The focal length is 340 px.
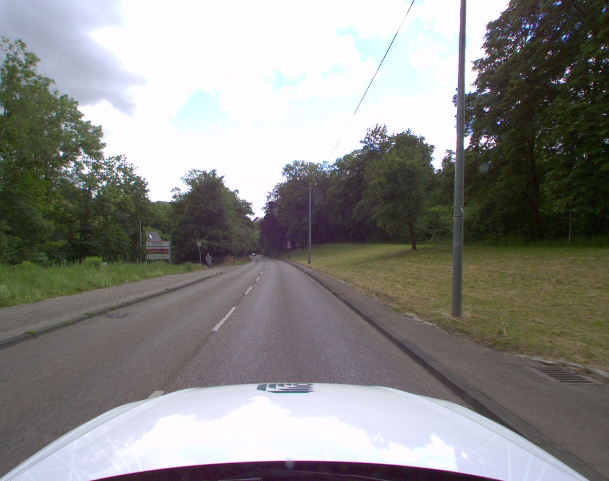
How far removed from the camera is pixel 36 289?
34.2 ft

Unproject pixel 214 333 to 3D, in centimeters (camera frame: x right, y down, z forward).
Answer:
(-175, 178, 647)

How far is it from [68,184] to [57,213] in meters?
9.51

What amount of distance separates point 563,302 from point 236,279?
16.0m

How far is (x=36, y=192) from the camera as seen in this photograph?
28.7 meters

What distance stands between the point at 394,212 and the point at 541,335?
2573 centimetres

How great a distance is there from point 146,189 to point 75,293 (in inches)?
2103

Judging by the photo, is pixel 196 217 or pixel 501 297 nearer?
pixel 501 297

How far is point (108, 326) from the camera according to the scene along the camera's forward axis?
277 inches

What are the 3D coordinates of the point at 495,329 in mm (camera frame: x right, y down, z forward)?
(3298, 1537, 6210)

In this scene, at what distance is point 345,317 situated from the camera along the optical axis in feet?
26.6

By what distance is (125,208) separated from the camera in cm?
5266

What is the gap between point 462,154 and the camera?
7120 millimetres

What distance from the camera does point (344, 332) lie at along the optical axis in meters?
6.61

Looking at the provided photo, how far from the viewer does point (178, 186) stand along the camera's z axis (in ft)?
220

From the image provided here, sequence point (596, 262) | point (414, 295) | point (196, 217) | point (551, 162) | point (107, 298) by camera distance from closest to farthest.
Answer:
point (414, 295), point (107, 298), point (596, 262), point (551, 162), point (196, 217)

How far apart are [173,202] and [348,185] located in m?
35.2

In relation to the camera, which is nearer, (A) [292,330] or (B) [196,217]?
(A) [292,330]

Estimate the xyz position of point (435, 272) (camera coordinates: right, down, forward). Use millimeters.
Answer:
(5543, 1360, 15185)

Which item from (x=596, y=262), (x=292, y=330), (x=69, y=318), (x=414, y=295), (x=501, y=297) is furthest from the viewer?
(x=596, y=262)

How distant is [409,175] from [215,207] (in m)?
25.4

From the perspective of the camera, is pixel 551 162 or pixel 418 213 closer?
pixel 551 162

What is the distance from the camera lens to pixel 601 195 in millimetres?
20084
